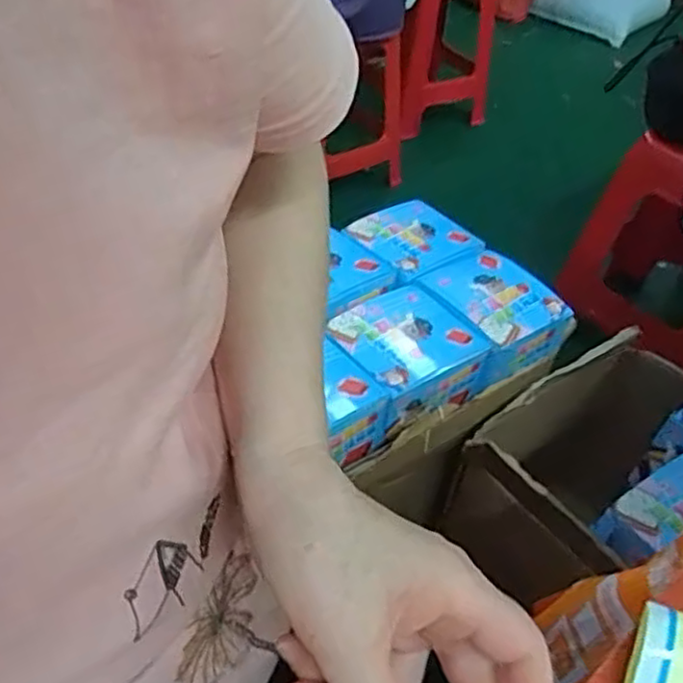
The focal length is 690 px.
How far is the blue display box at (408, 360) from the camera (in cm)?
87.1
